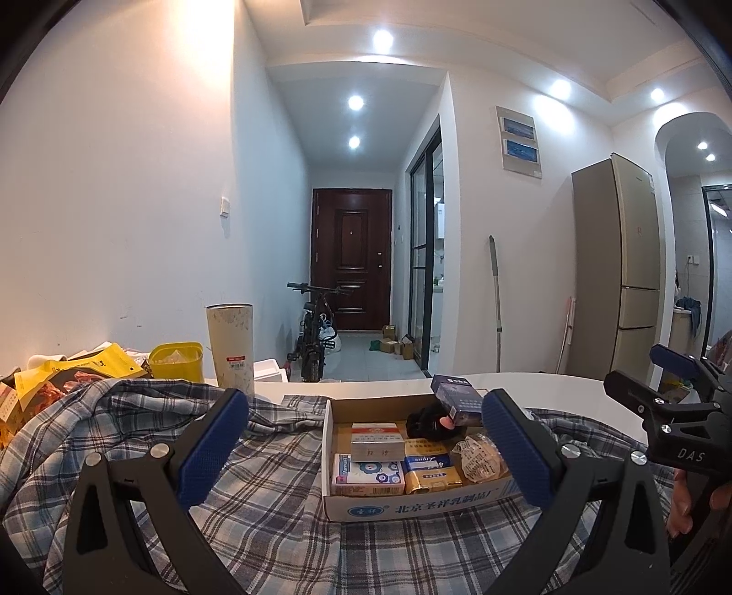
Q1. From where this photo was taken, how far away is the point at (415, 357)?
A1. 2.960 metres.

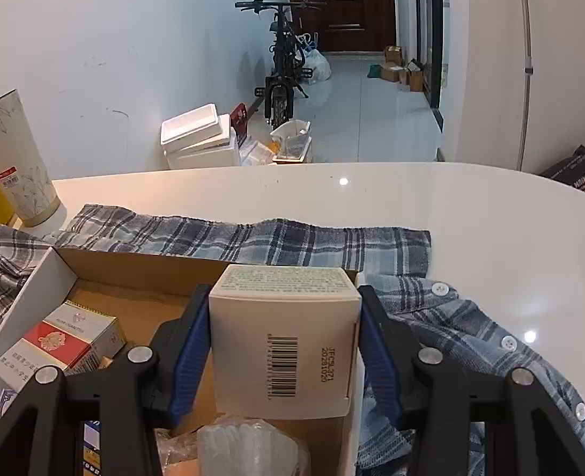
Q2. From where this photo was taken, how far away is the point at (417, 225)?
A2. 0.271 metres.

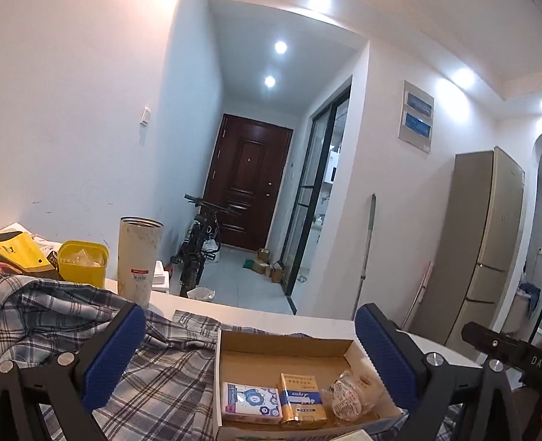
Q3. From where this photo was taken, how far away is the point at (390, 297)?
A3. 1.689 metres.

